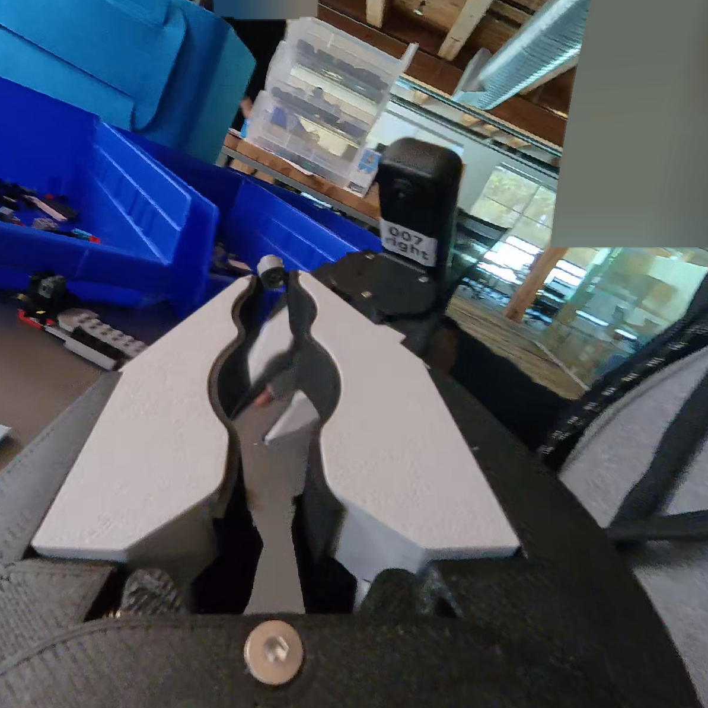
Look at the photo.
[request] does the camera sit more than 30 cm from the light blue bag @ [85, 19]
Write 1 for yes and 0 for no.
[reply] 1
[request] If I drew a straight line from the spot at [92, 482] to the light blue bag @ [85, 19], how long would it be? [cm]
[reply] 63.9 cm
[request] camera to the spot at [92, 482] distance pls
[cm]
[reply] 6.8 cm
[request] Seen from the camera, which is farther off, the spot at [51, 84] or the spot at [379, 694]?
[reply] the spot at [51, 84]
[request] Checking: how far is the spot at [707, 357] from my camera right now? [cm]
[reply] 29.6 cm
[request] Determine whether the spot at [199, 239] or the spot at [276, 233] is closer to the camera.
[reply] the spot at [199, 239]
[request] Need depth of the spot at [31, 214] from the camera. [cm]
[reply] 42.0 cm
